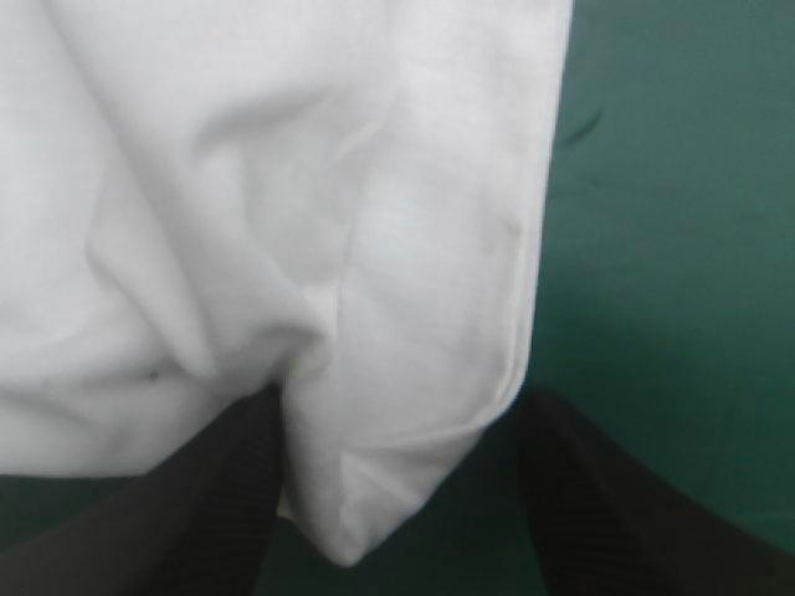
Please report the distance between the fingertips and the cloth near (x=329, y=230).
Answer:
approx. 0.045 m
